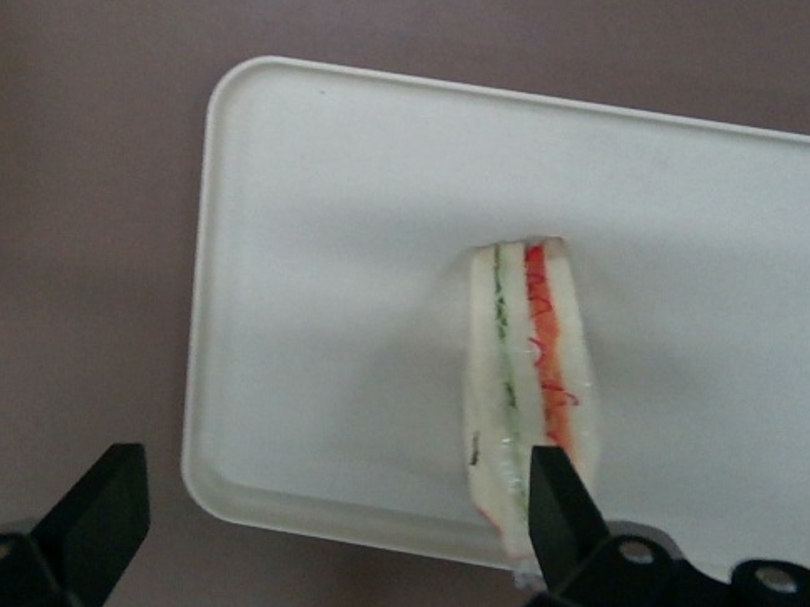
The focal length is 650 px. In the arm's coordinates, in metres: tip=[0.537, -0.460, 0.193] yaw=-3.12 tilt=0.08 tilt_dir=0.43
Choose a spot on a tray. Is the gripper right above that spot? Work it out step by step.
Tray: at (339, 270)
Going straight down, the gripper lands at: (392, 274)
Gap right in the image ≈ -0.029 m
Gap up in the image ≈ 0.002 m
Image right, in the arm's axes = (cos(yaw), sin(yaw)) = (cos(-3.12), sin(-3.12)) = (-1.000, -0.022)
Image up, in the arm's axes = (-sin(yaw), cos(yaw)) = (0.022, -1.000)
Move = gap right · image right + gap up · image up = -0.029 · (-1.000, -0.022) + 0.002 · (0.022, -1.000) = (0.029, -0.001) m
Target = tip + move = (0.537, -0.460) + (0.029, -0.001) = (0.566, -0.461) m
Length of the move = √(0.029² + (-0.001)²) = 0.029 m
Lined up (within 0.02 m)? 0.029 ≥ 0.02, so no
